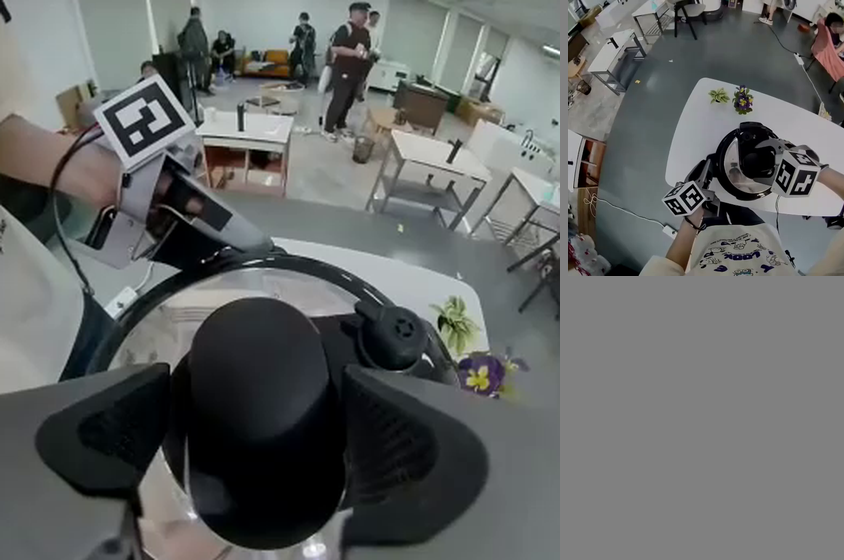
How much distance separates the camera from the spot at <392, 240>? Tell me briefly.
About 160 cm.

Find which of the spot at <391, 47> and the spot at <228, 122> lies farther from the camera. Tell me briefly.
The spot at <391, 47>, by depth.

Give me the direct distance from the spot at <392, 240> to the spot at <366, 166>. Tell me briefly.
About 151 cm.

